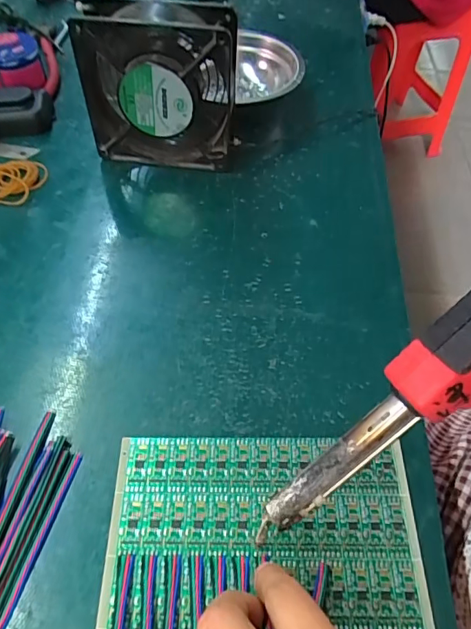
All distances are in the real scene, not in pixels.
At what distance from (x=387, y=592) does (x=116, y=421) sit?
0.18 m

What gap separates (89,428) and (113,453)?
0.89 inches

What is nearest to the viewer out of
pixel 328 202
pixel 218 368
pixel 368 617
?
pixel 368 617

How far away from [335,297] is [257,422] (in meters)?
0.11

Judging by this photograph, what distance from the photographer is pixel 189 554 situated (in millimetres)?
248

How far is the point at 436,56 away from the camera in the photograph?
6.263 ft

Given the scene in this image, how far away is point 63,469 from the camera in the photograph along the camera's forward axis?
27.2 cm

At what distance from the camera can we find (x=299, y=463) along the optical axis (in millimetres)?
275

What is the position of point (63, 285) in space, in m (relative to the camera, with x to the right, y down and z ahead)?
(-0.128, -0.022, 0.349)

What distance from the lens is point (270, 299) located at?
34.9 centimetres

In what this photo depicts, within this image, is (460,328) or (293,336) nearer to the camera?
(460,328)

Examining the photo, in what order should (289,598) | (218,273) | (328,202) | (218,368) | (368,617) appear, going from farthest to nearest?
(328,202), (218,273), (218,368), (368,617), (289,598)

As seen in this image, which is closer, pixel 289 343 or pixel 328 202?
pixel 289 343

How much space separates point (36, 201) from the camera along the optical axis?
39.6 cm

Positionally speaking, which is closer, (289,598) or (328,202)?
(289,598)

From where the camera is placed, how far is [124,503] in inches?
10.32

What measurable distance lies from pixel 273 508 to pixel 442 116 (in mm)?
1679

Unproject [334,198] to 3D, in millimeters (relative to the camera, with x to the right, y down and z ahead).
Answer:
(86, -101, 415)

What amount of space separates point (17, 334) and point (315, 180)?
280 millimetres

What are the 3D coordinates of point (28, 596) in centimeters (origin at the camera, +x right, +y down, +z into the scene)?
(-10.5, 14.4, 23.6)

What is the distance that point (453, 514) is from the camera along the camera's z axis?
379 mm

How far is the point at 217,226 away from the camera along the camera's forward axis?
0.39 metres

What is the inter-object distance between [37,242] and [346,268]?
24.4cm
